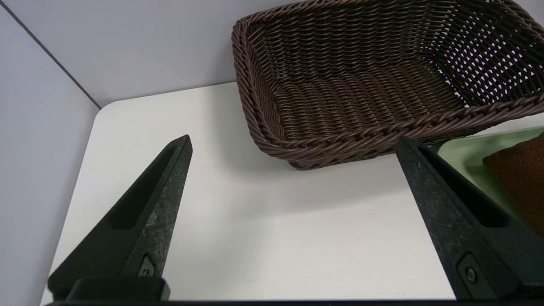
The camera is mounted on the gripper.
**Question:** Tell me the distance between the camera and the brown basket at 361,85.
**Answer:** About 36.9 cm

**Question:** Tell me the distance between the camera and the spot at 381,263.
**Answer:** About 25.8 cm

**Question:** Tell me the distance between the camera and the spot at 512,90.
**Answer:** About 28.0 cm

